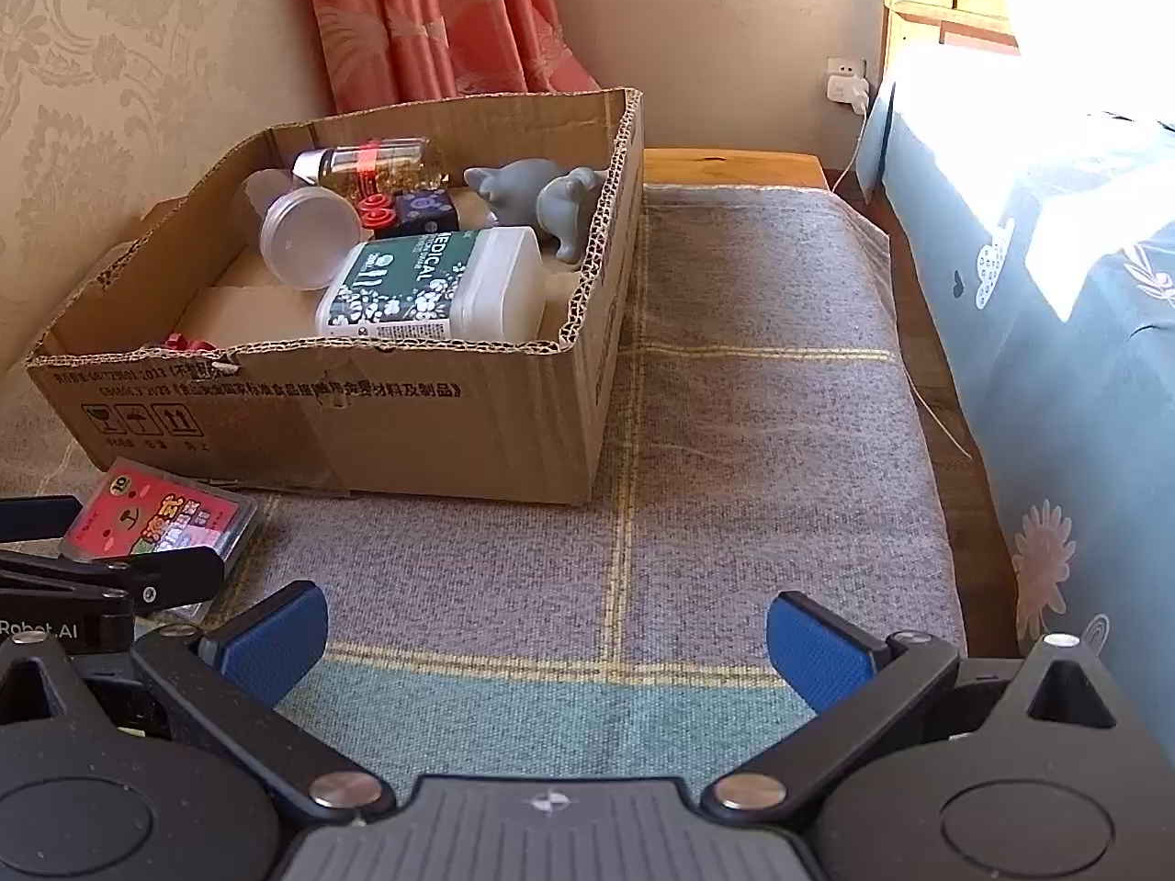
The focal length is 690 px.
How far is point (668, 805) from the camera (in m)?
0.055
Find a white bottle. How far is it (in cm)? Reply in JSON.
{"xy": [472, 286], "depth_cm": 25.5}
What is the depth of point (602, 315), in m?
0.244
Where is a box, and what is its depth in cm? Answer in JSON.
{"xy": [299, 414], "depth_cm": 23.4}
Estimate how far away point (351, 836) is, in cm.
5.0
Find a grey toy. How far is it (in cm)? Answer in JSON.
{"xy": [534, 195], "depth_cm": 32.3}
